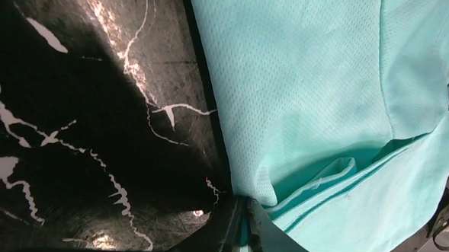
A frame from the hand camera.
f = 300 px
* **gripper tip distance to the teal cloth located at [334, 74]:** 7.5 cm
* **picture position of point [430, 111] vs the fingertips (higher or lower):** higher
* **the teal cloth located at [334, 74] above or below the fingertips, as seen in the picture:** above
